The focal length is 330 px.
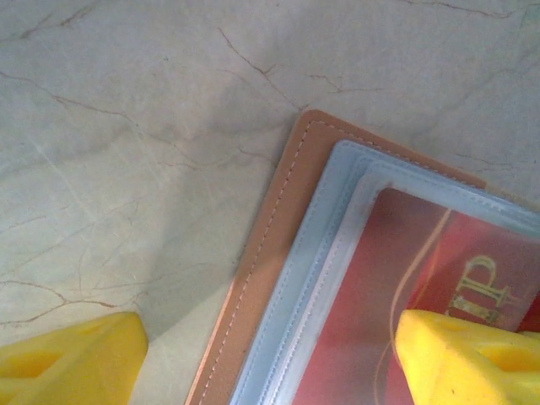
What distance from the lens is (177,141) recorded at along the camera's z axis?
8.7cm

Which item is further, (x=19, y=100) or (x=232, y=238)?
(x=232, y=238)

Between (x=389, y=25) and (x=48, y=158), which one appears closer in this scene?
(x=48, y=158)

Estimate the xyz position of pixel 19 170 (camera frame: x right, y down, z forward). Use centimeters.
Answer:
(-5.7, -0.8, 7.7)

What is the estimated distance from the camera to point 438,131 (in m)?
0.114

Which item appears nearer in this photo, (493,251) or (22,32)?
(22,32)

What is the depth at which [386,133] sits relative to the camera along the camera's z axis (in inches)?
4.25

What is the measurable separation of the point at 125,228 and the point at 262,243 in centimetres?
3.8

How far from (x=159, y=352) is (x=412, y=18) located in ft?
0.419

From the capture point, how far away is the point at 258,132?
9.4 cm

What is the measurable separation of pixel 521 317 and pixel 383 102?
78mm

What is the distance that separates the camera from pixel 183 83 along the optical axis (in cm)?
8.5

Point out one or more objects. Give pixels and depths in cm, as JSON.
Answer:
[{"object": "red credit card", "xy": [396, 286], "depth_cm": 9.6}]

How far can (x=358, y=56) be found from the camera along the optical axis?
0.327 feet

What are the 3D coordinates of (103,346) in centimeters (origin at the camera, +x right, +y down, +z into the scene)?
(-3.7, 3.2, 7.4)

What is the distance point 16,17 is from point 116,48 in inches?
0.79

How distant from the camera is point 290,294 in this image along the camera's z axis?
0.098 metres

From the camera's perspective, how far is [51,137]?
0.077 m
